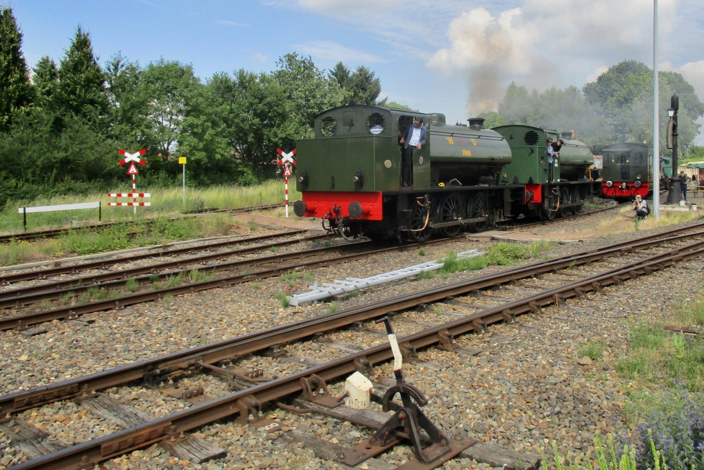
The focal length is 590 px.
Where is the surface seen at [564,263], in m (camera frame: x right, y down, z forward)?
(3.52, 0.47, 9.86)

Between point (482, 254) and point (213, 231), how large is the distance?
7.04 m

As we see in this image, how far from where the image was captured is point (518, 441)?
3.76m

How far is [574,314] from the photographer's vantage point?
7016 mm

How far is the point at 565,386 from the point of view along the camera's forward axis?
15.2ft

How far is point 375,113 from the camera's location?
12.1 m

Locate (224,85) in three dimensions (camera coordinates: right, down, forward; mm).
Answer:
(-7553, -8838, 35156)

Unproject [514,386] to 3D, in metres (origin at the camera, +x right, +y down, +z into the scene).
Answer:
(1.28, 1.19, 4.68)

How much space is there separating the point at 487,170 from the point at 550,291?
350 inches

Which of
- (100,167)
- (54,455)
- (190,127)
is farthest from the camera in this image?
(190,127)

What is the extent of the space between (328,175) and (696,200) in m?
24.7

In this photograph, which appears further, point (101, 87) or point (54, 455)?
point (101, 87)

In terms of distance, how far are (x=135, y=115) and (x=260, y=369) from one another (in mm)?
26281

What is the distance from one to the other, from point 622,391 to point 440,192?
953 cm

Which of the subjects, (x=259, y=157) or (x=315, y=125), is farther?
(x=259, y=157)

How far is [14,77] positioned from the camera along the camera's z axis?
24.3 m

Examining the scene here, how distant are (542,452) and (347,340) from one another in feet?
8.82

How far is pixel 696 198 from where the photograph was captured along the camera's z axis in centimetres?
3133

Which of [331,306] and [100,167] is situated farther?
[100,167]

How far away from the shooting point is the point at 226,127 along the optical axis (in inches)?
1300

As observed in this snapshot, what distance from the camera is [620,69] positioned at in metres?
58.2

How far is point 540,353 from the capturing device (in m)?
5.56

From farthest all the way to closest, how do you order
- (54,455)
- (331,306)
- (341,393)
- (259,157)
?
(259,157)
(331,306)
(341,393)
(54,455)
